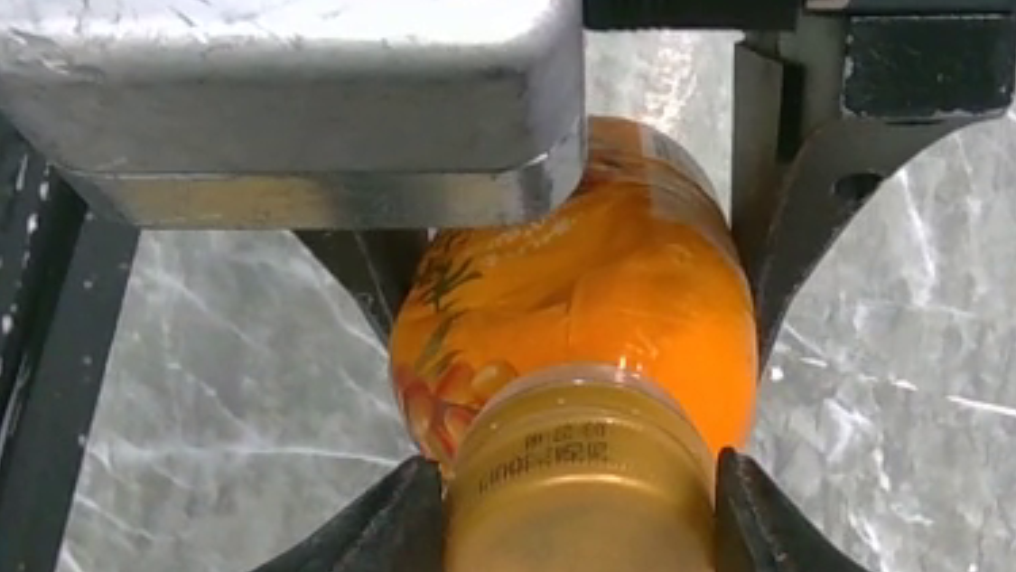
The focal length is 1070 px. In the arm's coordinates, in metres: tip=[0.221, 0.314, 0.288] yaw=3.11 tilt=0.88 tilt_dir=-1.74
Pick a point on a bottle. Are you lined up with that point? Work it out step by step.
Bottle: pixel (573, 353)
Spot straight below the gripper: (492, 393)
Gap right in the picture: about 0.001 m
Gap up in the picture: about 0.017 m
Picture right, in the arm's axes = (cos(yaw), sin(yaw)) = (cos(3.11), sin(3.11)) = (-1.000, 0.032)
Picture up, in the arm's axes = (-sin(yaw), cos(yaw)) = (-0.032, -1.000)
Move = gap right * picture right + gap up * picture up = 0.001 * (-1.000, 0.032) + 0.017 * (-0.032, -1.000) = (-0.002, -0.017) m
Target = tip + move = (0.221, 0.314) + (-0.002, -0.017) = (0.219, 0.297) m
Distance to move = sqrt((-0.002)^2 + (-0.017)^2) = 0.017 m
Lined up (within 0.02 m)? 0.017 < 0.02, so yes
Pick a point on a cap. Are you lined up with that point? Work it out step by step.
Cap: pixel (578, 559)
Spot straight below the gripper: (492, 393)
Gap right in the picture: about -0.005 m (measured in the arm's xy plane; from this camera angle, the point appears right of the landing spot)
Gap up in the picture: about -0.002 m
Picture right, in the arm's axes = (cos(yaw), sin(yaw)) = (cos(3.11), sin(3.11)) = (-1.000, 0.032)
Picture up, in the arm's axes = (-sin(yaw), cos(yaw)) = (-0.032, -1.000)
Move = gap right * picture right + gap up * picture up = -0.005 * (-1.000, 0.032) + (-0.002) * (-0.032, -1.000) = (0.005, 0.002) m
Target = tip + move = (0.221, 0.314) + (0.005, 0.002) = (0.226, 0.316) m
Distance to move = sqrt(0.005^2 + 0.002^2) = 0.005 m
Lined up (within 0.02 m)? 0.005 < 0.02, so yes
